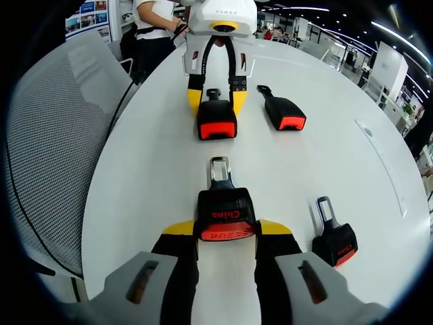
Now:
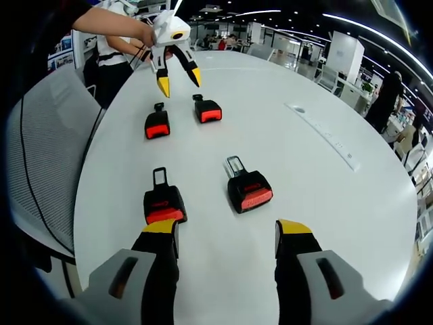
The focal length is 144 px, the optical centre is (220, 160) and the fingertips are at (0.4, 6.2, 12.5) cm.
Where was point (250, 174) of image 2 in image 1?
[342, 228]
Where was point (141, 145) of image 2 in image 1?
[189, 144]
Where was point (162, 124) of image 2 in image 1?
[226, 121]
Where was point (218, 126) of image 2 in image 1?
[298, 138]
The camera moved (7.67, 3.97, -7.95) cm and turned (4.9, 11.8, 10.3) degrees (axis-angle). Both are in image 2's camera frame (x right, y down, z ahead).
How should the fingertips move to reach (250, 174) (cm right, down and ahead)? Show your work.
Match in image 1: (342, 228)
Lens distortion: too large to triangulate
Estimated depth ~ 18.9 cm
Right of the camera = (x - centre x) * depth / focal length = (250 - 220) * 18.9 / 144 = 3.9 cm
Down from the camera = (y - centre y) * depth / focal length = (174 - 160) * 18.9 / 144 = 1.8 cm
Offset = (right, down, depth) - fingertips = (3.9, 1.8, 18.9) - (0.4, 6.2, 12.5) = (3.5, -4.4, 6.4) cm
Would the fingertips close on that exact spot? no
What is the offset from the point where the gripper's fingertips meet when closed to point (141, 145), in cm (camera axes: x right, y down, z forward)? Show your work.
Match in image 1: (189, 144)
Lens distortion: too large to triangulate
Estimated depth ~ 25.2 cm
Right of the camera ~ -15.8 cm
Down from the camera ~ -3.0 cm
Offset = (right, down, depth) - fingertips = (-15.8, -3.0, 25.2) - (0.4, 6.2, 12.5) = (-16.2, -9.2, 12.7) cm
Would the fingertips close on that exact spot? no
